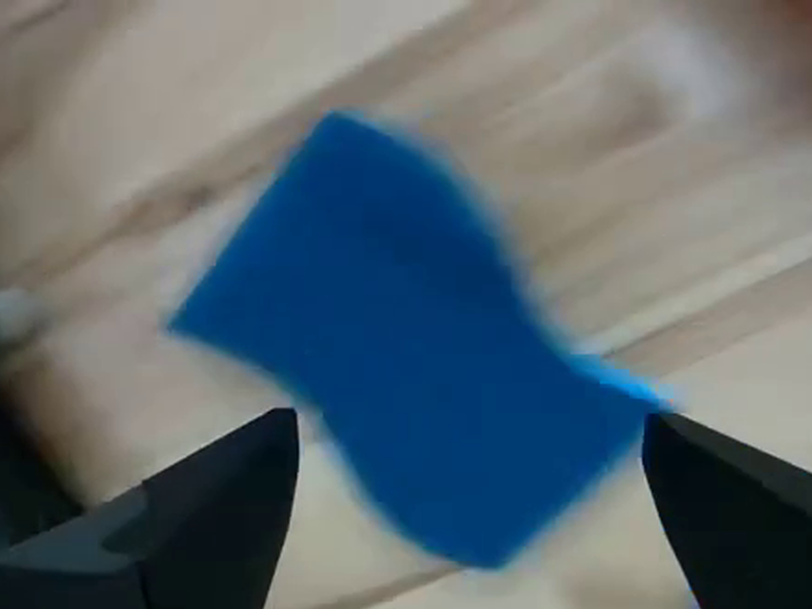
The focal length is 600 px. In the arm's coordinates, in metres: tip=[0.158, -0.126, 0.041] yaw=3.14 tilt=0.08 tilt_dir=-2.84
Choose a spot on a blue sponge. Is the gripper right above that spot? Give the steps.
Blue sponge: pixel (414, 406)
Where the gripper would land: (455, 360)
Gap right in the picture ~ -0.011 m
Gap up in the picture ~ -0.013 m
Picture right, in the arm's axes = (cos(yaw), sin(yaw)) = (cos(3.14), sin(3.14)) = (-1.000, 0.002)
Picture up, in the arm's axes = (-sin(yaw), cos(yaw)) = (-0.002, -1.000)
Move = gap right * picture right + gap up * picture up = -0.011 * (-1.000, 0.002) + (-0.013) * (-0.002, -1.000) = (0.011, 0.013) m
Goal = tip + move = (0.158, -0.126) + (0.011, 0.013) = (0.169, -0.113) m
Distance to move = sqrt(0.011**2 + 0.013**2) = 0.017 m
Lined up (within 0.02 m)? 0.017 < 0.02, so yes
